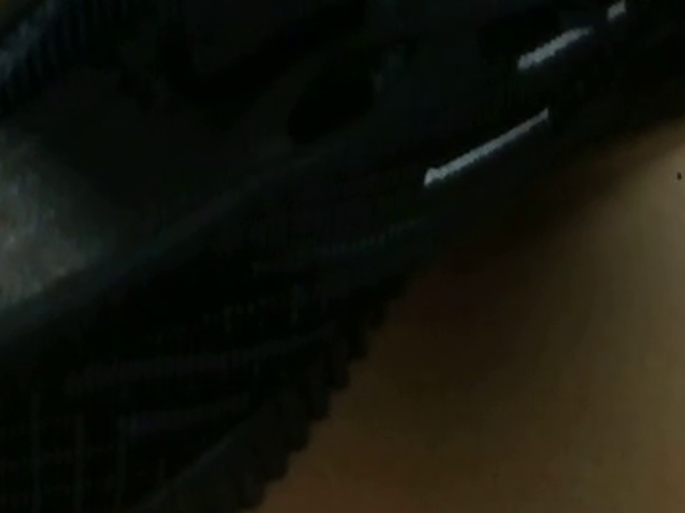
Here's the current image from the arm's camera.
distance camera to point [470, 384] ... 21.5 centimetres.
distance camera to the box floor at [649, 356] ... 21.6 centimetres.
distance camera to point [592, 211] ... 22.7 centimetres.
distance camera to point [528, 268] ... 22.2 centimetres.
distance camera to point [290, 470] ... 20.9 centimetres.
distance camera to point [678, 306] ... 21.9 centimetres.
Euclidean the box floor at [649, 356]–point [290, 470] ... 7.1 centimetres.
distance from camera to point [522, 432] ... 21.2 centimetres.
